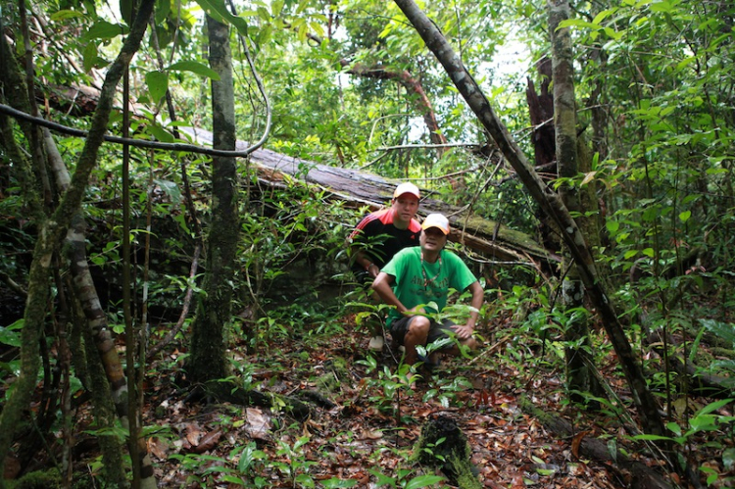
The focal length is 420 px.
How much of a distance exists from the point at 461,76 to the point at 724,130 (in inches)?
65.5

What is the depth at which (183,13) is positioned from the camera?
2.59m

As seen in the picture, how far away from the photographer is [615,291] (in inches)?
134

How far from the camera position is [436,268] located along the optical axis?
4164 millimetres

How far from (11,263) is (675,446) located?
4.44m

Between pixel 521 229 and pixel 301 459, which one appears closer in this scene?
pixel 301 459

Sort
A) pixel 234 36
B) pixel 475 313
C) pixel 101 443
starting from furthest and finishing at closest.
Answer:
pixel 234 36, pixel 475 313, pixel 101 443

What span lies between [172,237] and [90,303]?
362 cm

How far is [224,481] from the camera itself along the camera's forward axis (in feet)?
6.88

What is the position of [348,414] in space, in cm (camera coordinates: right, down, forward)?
(-14, 122, 305)

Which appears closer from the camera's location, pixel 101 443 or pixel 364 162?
pixel 101 443

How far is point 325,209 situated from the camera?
477 cm

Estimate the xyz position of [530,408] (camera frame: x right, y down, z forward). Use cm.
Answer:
(121, 121, 315)

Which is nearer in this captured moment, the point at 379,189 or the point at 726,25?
the point at 726,25

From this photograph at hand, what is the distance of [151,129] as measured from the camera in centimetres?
113

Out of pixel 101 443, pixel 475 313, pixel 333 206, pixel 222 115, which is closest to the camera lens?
pixel 101 443

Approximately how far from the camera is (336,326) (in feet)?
15.1

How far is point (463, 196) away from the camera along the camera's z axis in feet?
20.3

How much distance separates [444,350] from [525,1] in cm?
432

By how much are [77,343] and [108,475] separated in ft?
1.56

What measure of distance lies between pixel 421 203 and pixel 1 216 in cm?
442

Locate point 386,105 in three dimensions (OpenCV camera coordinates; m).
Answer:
(0.43, -3.13, 9.55)

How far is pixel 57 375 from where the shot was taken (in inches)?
67.5
